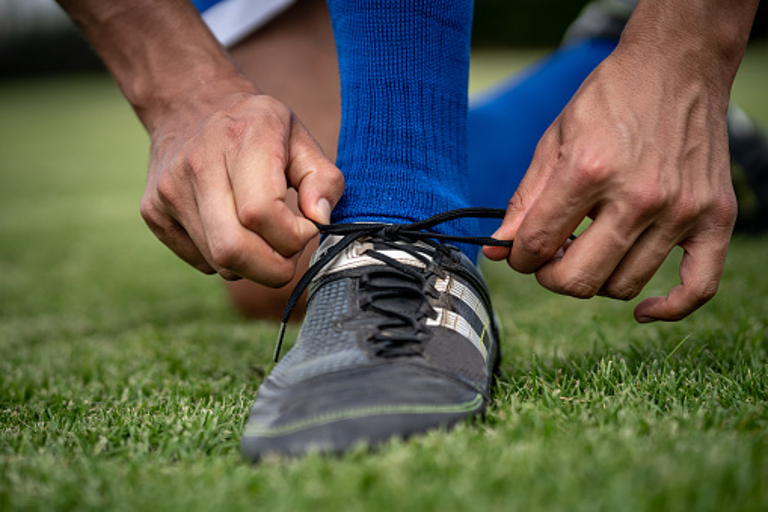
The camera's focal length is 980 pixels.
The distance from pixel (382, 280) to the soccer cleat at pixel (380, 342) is 0.041 meters.
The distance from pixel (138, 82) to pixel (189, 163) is 0.103 meters.
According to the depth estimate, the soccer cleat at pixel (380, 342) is 0.419 meters from the camera.
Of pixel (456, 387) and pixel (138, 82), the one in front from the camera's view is pixel (456, 387).
